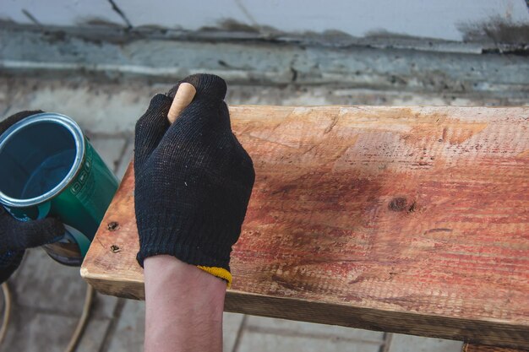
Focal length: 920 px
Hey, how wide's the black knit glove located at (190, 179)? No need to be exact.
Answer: About 99 millimetres
